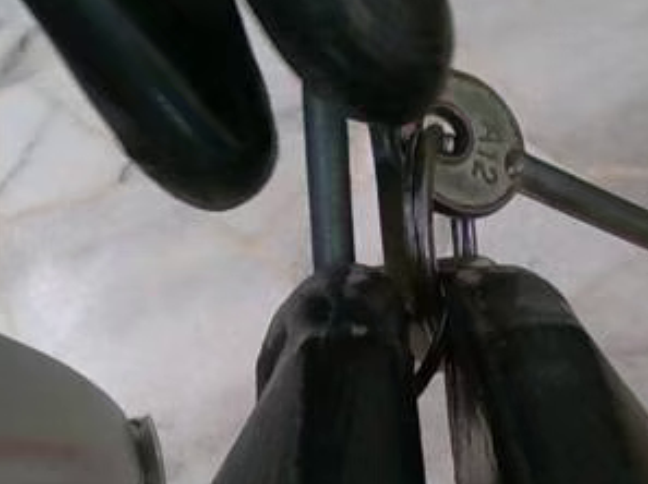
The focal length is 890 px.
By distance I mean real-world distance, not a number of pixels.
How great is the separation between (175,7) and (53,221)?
95.8cm

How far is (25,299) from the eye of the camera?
0.970 metres

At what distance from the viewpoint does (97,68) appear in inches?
3.93

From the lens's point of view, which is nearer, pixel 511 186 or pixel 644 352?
pixel 511 186

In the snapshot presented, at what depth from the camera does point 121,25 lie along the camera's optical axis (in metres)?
0.097

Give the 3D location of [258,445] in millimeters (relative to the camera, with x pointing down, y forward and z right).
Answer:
(16, 68, -5)

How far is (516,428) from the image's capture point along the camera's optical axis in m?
0.064

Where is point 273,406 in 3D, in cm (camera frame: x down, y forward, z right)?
(1.3, 7.1, -0.4)

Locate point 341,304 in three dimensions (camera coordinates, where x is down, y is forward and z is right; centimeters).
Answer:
(0.6, 8.5, 0.2)

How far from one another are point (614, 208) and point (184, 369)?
0.821 meters

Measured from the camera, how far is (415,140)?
10.1cm

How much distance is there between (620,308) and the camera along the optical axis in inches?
35.93

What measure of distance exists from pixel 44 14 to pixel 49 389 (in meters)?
0.361

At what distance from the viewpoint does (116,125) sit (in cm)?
10.3

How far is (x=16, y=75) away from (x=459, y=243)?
43.84 inches

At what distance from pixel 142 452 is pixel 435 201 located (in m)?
0.465

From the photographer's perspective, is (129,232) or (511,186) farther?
(129,232)

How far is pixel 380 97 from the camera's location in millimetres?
87

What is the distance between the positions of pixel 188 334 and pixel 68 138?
0.994 feet

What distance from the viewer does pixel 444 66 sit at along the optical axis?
0.087 meters
